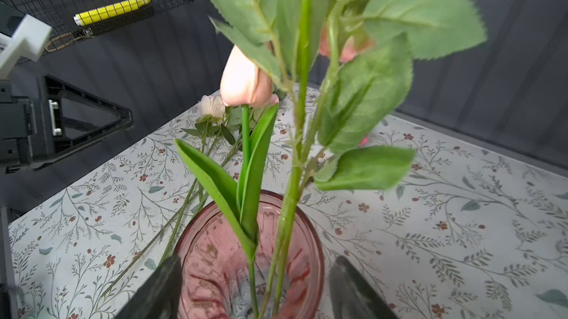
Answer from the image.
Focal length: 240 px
i need the depth for the pink vase
Answer in centimeters. Say it as you would aloud.
Answer:
eighteen centimetres
What move in the plane normal to the approach direction makes the tool tip face the pink bud @ (246,87) head-on, in centimeters? Say it as you would aloud.
Answer:
left zero centimetres, up five centimetres
How much further along its pointing direction must the tool tip go to reach the level of the pink bud @ (246,87), in centimeters? Say it as you would aloud.
Answer:
eight centimetres
Relative to the gripper, how far over to the left or right is the pink vase, in centimeters? Say it as you would aloud.
Answer:
left three centimetres
